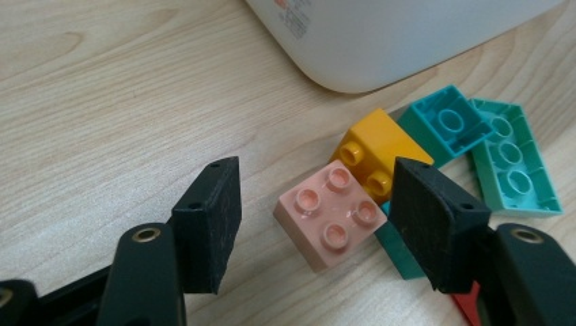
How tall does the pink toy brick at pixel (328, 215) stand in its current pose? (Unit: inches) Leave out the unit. 0.9
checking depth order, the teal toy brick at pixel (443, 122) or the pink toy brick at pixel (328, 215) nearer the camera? pink toy brick
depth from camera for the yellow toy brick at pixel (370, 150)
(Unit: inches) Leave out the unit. 4.5
